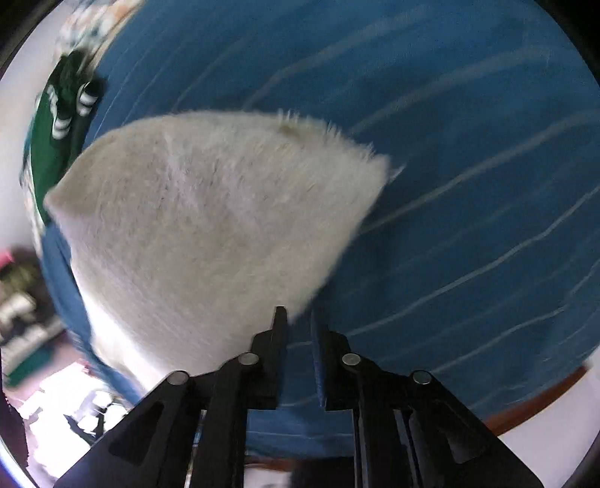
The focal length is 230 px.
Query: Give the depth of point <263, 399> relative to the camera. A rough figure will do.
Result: ~0.07 metres.
